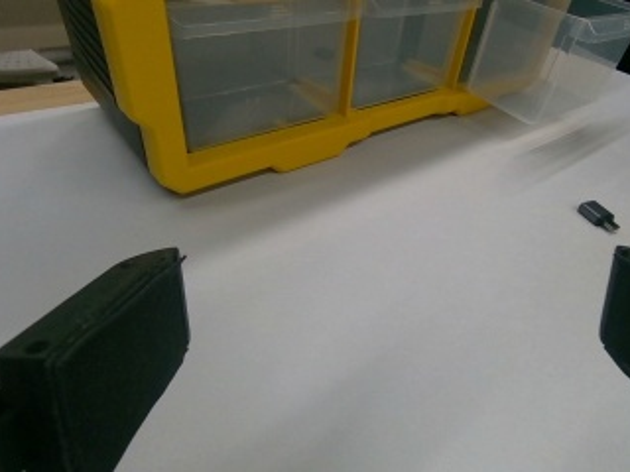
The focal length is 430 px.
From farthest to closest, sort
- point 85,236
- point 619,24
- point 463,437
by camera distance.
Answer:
point 619,24 > point 85,236 > point 463,437

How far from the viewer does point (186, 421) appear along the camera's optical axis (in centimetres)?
16.0

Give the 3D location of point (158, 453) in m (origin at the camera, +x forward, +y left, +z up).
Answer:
(0.151, 0.054, -0.075)

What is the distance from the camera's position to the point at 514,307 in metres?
0.212

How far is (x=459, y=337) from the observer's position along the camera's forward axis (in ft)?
0.642

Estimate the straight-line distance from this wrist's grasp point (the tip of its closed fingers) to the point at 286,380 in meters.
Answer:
0.086

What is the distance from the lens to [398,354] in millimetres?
187

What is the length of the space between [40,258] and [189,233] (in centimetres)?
7.0

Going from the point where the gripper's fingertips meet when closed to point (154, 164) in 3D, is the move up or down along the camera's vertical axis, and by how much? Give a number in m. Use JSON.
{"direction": "up", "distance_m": 0.046}

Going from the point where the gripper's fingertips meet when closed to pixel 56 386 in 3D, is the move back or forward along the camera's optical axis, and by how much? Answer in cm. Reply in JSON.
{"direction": "back", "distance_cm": 5.5}

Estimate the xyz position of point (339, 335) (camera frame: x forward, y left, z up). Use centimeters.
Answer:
(19.3, -1.1, -4.5)

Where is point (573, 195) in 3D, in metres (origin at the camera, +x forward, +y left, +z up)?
(0.295, -0.188, 0.029)

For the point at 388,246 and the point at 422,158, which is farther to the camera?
the point at 422,158

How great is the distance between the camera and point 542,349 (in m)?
0.193

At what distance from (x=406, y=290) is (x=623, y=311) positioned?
140mm

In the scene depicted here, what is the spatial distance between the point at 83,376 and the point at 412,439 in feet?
0.432

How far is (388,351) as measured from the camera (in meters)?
0.188

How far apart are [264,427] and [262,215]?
0.414 feet

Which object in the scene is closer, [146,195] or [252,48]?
[252,48]

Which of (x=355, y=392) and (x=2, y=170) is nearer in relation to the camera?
(x=355, y=392)

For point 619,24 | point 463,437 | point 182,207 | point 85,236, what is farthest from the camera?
point 619,24

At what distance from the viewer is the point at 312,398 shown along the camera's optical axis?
0.556ft

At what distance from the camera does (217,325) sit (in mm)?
194

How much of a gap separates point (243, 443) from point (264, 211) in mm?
136

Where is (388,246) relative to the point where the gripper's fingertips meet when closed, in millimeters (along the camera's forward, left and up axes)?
(128, -23, 1)

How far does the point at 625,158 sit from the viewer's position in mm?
344
